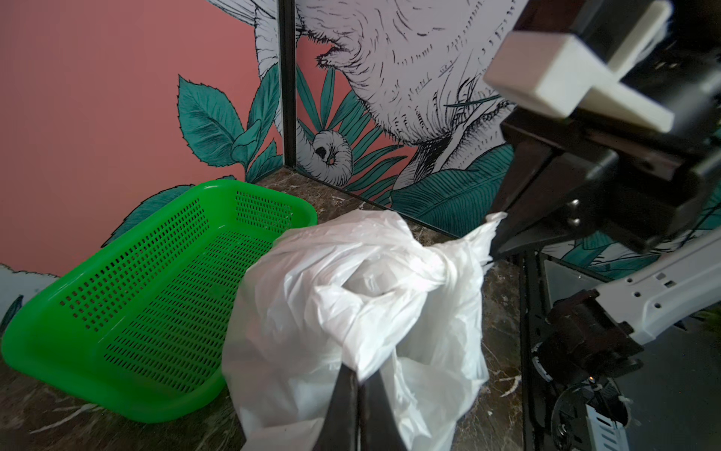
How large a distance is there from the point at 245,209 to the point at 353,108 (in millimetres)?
383

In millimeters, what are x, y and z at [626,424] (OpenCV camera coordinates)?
(399, 281, 370)

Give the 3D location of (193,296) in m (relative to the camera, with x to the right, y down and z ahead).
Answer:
(-0.278, 0.126, 0.436)

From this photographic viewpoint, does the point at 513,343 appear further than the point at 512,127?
Yes

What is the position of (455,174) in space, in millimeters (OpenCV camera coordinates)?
(259, -106, 646)

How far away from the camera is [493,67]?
0.413 ft

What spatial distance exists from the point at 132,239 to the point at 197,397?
26.0 cm

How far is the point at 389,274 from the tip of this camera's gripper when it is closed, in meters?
0.037

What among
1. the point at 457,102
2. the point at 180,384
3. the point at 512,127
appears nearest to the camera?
the point at 512,127

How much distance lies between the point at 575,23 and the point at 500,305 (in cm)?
52.3

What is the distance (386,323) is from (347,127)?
2.294 ft

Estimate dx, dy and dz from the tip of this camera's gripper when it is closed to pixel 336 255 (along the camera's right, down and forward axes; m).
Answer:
(-0.009, -0.034, 0.025)

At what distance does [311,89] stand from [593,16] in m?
0.737

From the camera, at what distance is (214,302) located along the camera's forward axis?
17.08 inches

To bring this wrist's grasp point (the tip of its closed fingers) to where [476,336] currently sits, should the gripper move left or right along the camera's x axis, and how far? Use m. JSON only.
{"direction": "right", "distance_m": 0.058}

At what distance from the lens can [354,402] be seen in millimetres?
69

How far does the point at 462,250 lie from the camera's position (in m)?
0.137

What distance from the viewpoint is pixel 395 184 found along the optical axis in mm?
746

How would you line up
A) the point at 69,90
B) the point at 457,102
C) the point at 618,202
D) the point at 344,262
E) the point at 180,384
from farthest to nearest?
the point at 457,102, the point at 69,90, the point at 180,384, the point at 618,202, the point at 344,262

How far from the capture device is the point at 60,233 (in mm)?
417

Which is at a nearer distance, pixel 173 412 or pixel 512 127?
pixel 512 127

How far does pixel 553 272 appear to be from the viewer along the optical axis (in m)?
0.596

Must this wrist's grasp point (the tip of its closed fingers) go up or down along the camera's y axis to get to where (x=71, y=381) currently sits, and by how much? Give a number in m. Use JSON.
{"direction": "down", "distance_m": 0.100}

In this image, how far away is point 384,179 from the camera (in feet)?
2.469

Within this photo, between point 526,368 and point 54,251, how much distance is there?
2.626 feet

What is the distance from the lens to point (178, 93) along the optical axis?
50.7cm

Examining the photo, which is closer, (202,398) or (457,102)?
(202,398)
